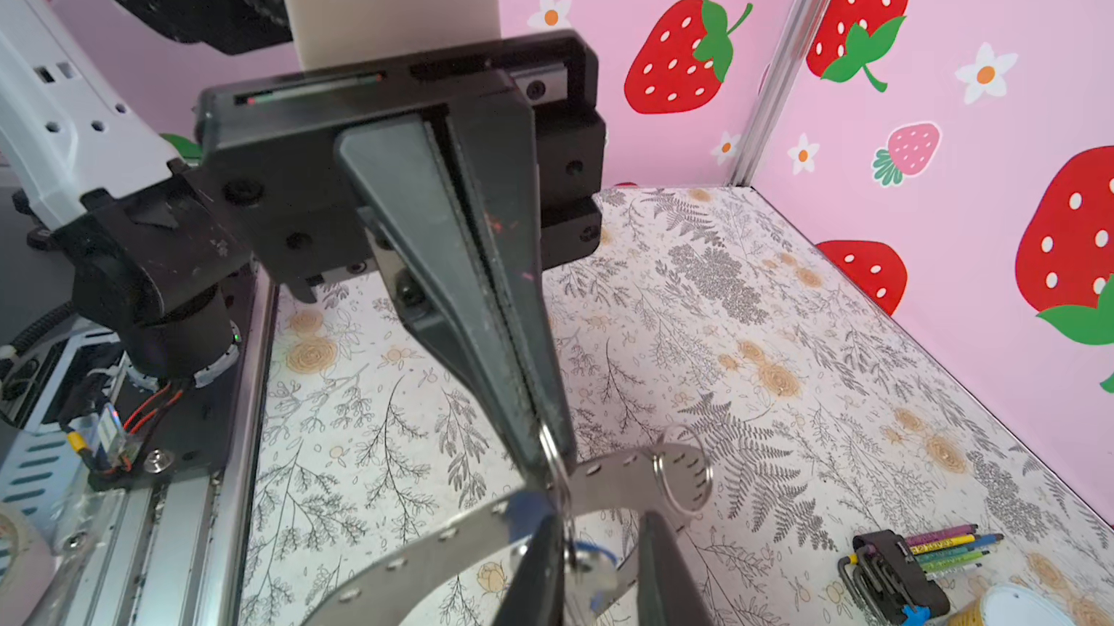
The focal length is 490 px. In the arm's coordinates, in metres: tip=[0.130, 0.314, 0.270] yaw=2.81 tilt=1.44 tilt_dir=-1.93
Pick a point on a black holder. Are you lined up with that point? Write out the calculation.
Black holder: pixel (887, 583)
Where the gripper would land, going straight down: below the picture
Error right in the picture ~ 0.270 m
Error up in the picture ~ 0.118 m
Picture right, in the arm's axes = (cos(yaw), sin(yaw)) = (cos(2.81), sin(2.81)) = (-0.946, 0.326)
Picture up, in the arm's axes = (-sin(yaw), cos(yaw)) = (-0.326, -0.946)
Move = error right * picture right + error up * picture up = 0.270 * (-0.946, 0.326) + 0.118 * (-0.326, -0.946) = (-0.294, -0.024) m
Goal = tip + move = (0.130, 0.314) + (-0.294, -0.024) = (-0.164, 0.290) m
Distance to move = sqrt((-0.294)**2 + (-0.024)**2) = 0.295 m
Lined up (within 0.02 m)? 0.295 >= 0.02, so no
